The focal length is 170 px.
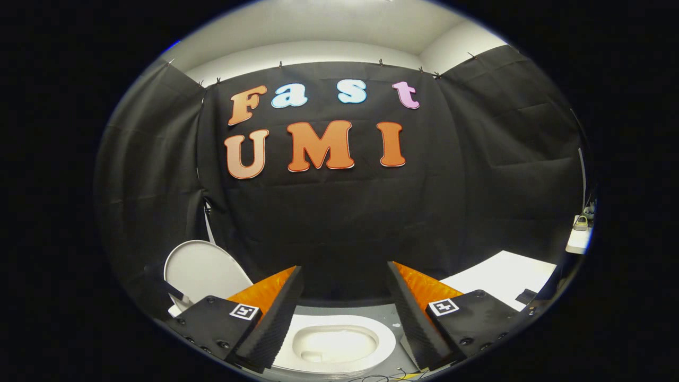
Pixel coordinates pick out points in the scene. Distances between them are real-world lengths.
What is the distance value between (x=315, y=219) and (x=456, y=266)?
1301 millimetres

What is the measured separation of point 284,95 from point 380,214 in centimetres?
118.7

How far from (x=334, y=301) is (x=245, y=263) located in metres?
0.796

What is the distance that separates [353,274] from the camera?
1136 mm

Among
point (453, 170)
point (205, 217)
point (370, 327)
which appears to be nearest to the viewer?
point (370, 327)

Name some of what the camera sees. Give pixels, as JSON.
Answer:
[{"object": "toilet bowl", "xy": [339, 344]}, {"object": "lid", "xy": [204, 270]}]

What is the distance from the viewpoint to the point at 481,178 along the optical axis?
1.048 m

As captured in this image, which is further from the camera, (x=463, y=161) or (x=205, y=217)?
(x=463, y=161)

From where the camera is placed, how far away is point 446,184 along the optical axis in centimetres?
115.7

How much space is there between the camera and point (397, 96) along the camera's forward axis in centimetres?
112.7

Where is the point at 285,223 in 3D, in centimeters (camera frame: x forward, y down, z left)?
(106.6, 19.0, 38.8)

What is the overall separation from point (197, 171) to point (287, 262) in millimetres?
1009

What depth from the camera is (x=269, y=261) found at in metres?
1.107

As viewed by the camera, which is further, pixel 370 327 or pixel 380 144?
pixel 380 144

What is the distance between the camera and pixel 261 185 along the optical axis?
1031mm

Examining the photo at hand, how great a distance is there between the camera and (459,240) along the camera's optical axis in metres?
1.180

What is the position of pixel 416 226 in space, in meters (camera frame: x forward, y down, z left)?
(1.140, 0.228, -0.498)

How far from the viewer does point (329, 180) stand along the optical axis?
1065mm
